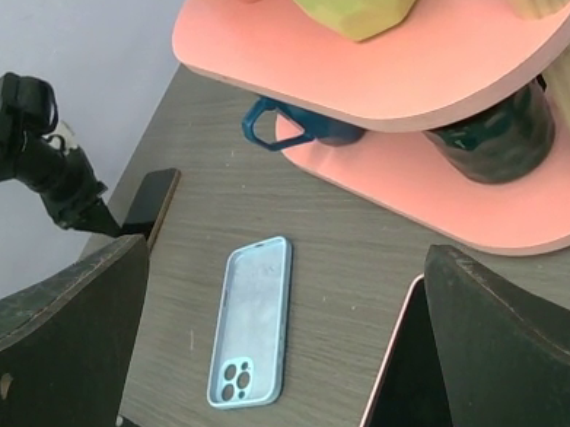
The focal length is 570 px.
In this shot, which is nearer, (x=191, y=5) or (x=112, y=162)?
(x=191, y=5)

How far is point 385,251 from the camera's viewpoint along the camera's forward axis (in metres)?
0.506

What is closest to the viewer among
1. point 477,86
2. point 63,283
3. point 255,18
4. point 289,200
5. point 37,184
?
point 63,283

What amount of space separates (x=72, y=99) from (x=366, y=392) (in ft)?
2.163

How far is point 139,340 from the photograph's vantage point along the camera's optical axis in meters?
0.664

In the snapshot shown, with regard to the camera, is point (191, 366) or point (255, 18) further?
point (191, 366)

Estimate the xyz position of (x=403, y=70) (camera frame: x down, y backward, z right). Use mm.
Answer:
(-79, -313, 65)

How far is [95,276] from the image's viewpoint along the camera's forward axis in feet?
0.379

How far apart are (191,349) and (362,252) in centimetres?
21.4

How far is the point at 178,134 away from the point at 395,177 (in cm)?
42.5

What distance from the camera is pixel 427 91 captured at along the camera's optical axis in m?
0.294

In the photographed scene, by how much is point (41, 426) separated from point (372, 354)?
400mm

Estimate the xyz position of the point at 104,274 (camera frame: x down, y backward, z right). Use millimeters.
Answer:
(13, -120, -38)

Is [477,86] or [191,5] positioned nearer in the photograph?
[477,86]

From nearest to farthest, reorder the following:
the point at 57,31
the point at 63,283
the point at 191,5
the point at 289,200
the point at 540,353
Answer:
the point at 540,353 < the point at 63,283 < the point at 191,5 < the point at 289,200 < the point at 57,31

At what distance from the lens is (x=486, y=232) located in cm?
42.1

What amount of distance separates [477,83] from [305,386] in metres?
0.314

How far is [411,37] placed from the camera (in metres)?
0.320

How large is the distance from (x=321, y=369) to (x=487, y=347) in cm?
40.3

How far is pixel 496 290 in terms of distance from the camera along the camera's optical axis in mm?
106

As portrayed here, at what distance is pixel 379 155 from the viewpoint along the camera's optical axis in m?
0.525

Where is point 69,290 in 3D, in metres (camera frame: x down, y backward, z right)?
(0.014, -0.106, -0.040)

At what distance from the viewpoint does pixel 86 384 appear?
4.35 inches
